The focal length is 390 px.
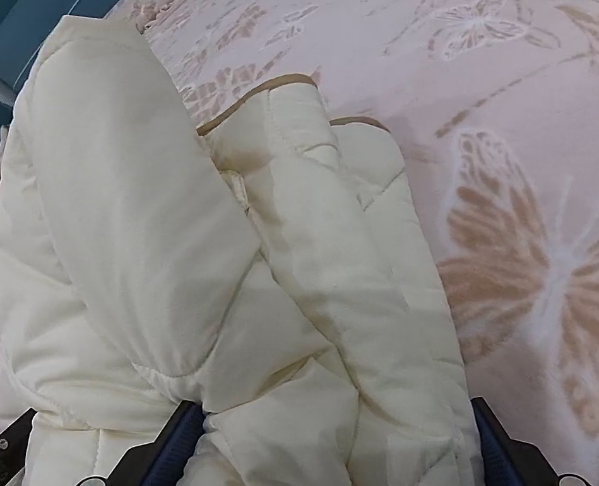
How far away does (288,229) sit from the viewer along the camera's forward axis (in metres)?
0.121

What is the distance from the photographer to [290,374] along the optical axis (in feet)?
0.326

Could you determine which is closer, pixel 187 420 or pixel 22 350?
pixel 187 420

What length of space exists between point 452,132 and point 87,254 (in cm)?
14.8

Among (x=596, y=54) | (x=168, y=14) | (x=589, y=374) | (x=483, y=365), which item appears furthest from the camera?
(x=168, y=14)

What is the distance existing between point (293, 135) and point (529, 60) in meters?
0.124

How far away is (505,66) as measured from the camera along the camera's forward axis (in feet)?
0.523

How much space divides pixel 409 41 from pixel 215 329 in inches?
8.15

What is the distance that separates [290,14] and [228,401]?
38.7 centimetres

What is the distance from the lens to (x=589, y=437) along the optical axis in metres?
0.074

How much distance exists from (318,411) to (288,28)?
0.353 metres

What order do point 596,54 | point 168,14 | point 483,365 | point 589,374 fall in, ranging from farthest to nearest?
1. point 168,14
2. point 596,54
3. point 483,365
4. point 589,374

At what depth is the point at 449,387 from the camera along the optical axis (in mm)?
95

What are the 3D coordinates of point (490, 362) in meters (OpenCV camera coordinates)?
(0.057, 0.034, 0.103)

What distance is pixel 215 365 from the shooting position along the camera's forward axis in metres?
0.096

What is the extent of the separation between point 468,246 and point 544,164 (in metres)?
0.045

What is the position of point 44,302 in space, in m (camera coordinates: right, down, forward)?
(-0.093, 0.017, 0.120)

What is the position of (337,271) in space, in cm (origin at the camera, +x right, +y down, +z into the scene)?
(1.1, 0.8, 11.1)

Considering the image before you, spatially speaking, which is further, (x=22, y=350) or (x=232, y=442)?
(x=22, y=350)

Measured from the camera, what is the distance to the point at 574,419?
0.259 feet

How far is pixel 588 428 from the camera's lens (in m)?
0.075

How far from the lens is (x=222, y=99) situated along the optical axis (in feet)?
1.079

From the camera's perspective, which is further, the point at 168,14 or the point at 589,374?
the point at 168,14
